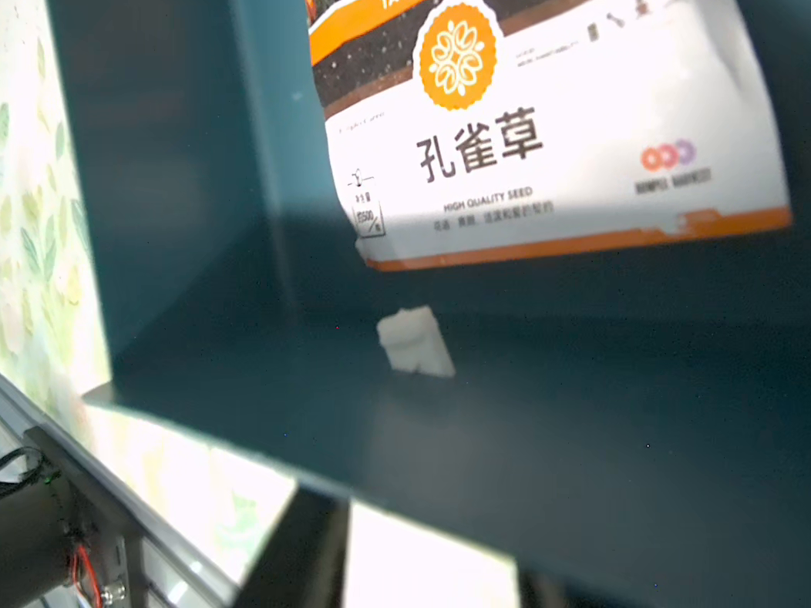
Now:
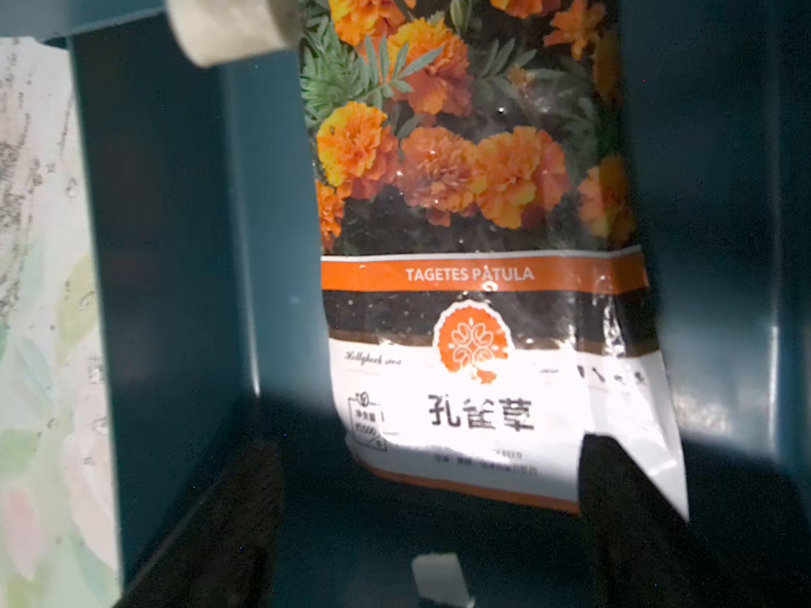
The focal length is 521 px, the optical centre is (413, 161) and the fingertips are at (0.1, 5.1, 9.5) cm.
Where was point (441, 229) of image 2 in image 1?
out of view
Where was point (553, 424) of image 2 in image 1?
[564, 130]
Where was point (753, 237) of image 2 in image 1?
out of view
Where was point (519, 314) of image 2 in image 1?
out of view
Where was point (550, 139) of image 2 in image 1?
out of view
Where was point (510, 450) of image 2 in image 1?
[518, 187]
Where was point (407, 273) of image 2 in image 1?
[382, 0]
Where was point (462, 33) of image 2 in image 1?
out of view
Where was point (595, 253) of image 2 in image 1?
out of view
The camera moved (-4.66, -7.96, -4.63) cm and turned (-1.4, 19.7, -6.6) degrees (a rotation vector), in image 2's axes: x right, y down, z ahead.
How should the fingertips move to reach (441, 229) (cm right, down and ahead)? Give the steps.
Match in image 1: out of view, so can't triangulate
Estimated depth ≈ 16.1 cm
Right of the camera ≈ 0.8 cm
Down from the camera ≈ 1.9 cm
From the fingertips = (right, down, depth) - fingertips = (0.8, 1.9, 16.1) - (0.1, 5.1, 9.5) = (0.7, -3.2, 6.6) cm
Is that point where the fingertips would close? no
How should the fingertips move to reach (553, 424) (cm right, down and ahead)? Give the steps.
Match in image 1: (564, 130)
Lens distortion: small
With the camera's turn undone = (564, 130) rotated by (1.4, -19.7, 6.6) degrees = (384, 125)
Disparity in y = 125 - 424 = -299 px
Pixels from centre = 125 - 161 = -36 px
Depth = (focal length × move down - pixels from centre × move ahead) / disparity = (521 × (-7.96) - (-36) × (-4.63)) / (-299) = (-4147.16 - 166.68) / (-299) = -4313.84 / (-299) = 14.4 cm
Right of the camera ≈ 3.8 cm
Down from the camera ≈ 6.8 cm
From the fingertips = (right, down, depth) - fingertips = (3.8, 6.8, 14.4) - (0.1, 5.1, 9.5) = (3.7, 1.7, 4.9) cm
Is that point where the fingertips would close? no
